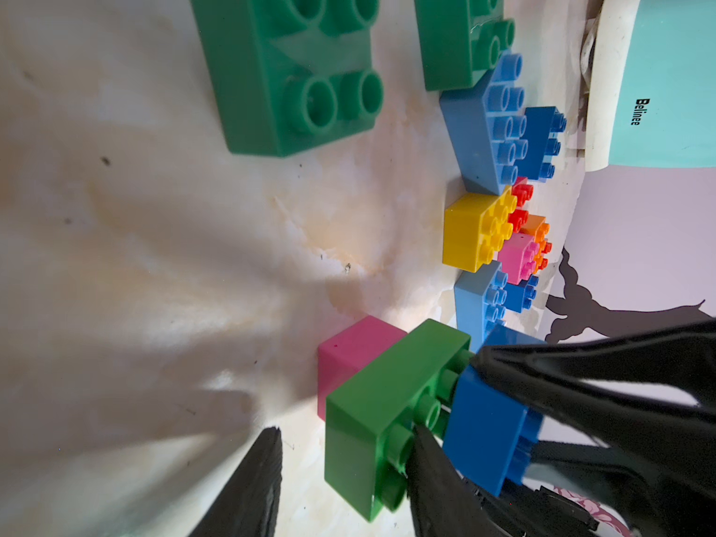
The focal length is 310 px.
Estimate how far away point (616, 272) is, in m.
0.617
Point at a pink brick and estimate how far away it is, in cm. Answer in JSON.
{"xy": [350, 348], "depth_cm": 11.0}
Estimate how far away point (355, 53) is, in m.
0.066
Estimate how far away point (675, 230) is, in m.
0.570
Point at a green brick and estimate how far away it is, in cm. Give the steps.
Pixel: (377, 383)
Opposite edges: (338, 493), (440, 323)
Size in pixels = √((440 − 338)² + (493 − 323)²) = 198 px
Physical size ≈ 6.4 cm
Depth = focal length × physical size ÷ size in pixels = 310 × 6.4 ÷ 198 = 10.0 cm
